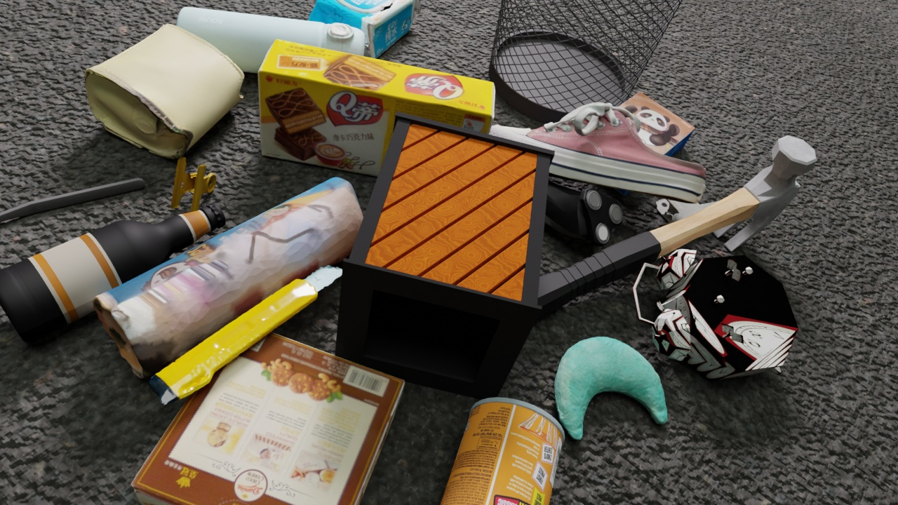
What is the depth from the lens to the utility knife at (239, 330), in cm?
49.8
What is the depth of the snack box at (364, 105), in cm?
67.0
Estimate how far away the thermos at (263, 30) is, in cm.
75.0
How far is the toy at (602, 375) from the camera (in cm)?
56.1
